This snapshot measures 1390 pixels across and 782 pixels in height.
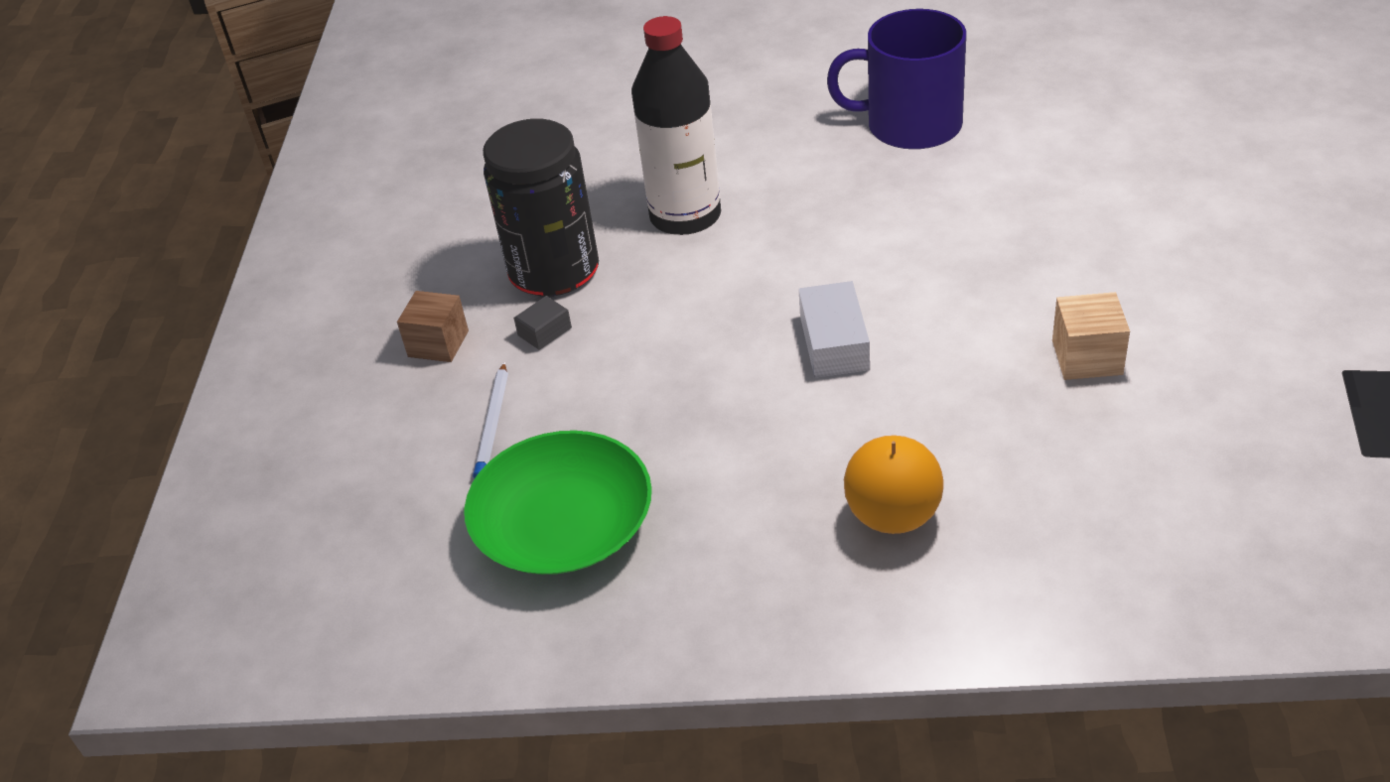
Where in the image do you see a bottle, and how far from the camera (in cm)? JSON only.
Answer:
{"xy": [675, 133], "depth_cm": 117.6}

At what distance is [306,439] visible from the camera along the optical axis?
111.2 cm

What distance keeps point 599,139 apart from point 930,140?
12.10 inches

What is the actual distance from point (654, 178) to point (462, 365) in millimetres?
227

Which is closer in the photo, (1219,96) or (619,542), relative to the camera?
(619,542)

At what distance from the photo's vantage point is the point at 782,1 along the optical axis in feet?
4.96

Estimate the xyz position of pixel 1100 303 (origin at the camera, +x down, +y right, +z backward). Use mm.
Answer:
(-65, 299, -1073)

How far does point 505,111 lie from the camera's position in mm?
1412

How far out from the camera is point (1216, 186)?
1228 millimetres

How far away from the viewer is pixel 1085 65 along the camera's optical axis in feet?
4.51

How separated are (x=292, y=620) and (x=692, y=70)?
1.715 feet

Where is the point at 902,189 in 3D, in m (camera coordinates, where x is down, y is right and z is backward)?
(-0.176, 0.180, -1.266)

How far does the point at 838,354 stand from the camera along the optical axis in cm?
109.3

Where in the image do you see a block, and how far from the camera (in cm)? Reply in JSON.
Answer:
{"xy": [433, 325], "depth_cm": 113.4}

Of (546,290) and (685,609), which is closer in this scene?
(685,609)

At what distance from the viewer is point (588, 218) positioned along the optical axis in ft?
3.87

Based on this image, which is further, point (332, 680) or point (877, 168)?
point (877, 168)

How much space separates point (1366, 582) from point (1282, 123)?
51.1cm

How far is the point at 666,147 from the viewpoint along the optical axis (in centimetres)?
118.6
